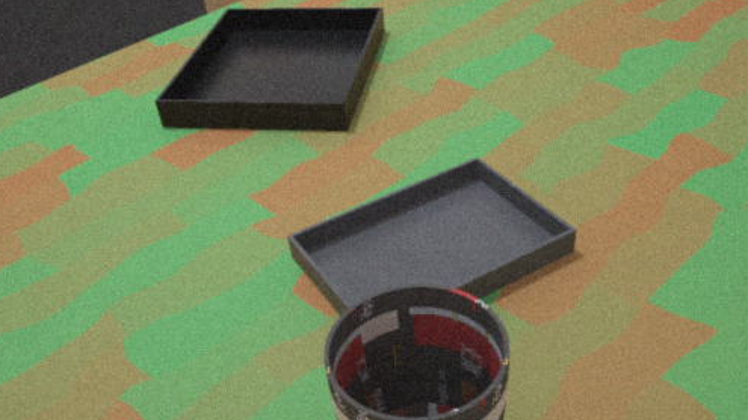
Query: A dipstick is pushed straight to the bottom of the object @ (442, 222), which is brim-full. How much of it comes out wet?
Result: 0.01 metres
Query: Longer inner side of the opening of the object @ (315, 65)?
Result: 0.13 metres
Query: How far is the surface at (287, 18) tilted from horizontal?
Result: 90 degrees
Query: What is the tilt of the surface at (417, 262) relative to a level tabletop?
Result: 0 degrees
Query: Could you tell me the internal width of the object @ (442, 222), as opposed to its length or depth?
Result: 0.07 metres
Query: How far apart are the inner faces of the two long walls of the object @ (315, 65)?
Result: 0.11 metres
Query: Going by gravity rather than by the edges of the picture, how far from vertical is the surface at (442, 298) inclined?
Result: 1 degree
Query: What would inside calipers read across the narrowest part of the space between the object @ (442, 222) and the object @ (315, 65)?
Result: 0.08 metres
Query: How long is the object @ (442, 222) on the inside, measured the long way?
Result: 0.11 metres
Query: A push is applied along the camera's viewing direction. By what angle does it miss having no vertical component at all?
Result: 37 degrees
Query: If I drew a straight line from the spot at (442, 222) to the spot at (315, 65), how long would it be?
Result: 0.20 metres
